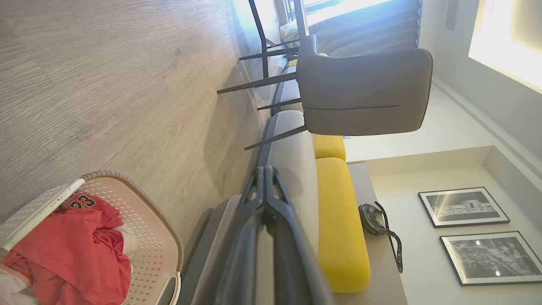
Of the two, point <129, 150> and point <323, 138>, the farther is point <323, 138>.
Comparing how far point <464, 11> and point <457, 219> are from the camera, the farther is point <464, 11>.
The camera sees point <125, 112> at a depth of 0.56 m.
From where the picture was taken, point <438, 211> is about 2.26 m away.
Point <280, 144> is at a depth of 1.44 m.
